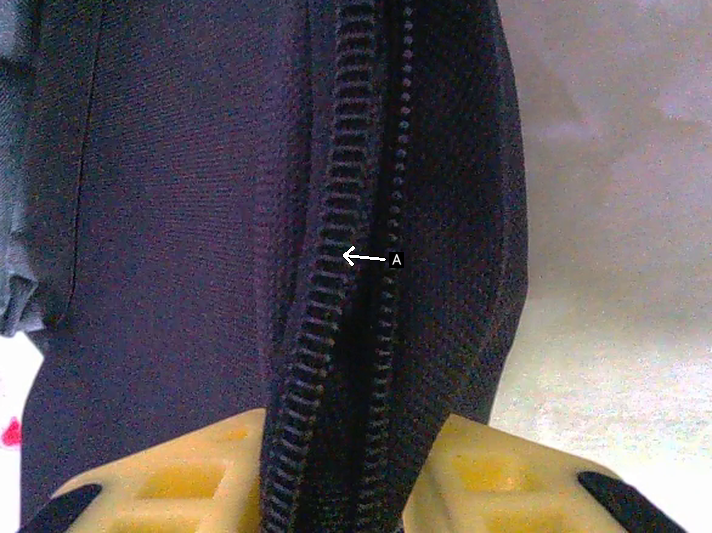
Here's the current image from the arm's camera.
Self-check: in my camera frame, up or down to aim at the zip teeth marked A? up
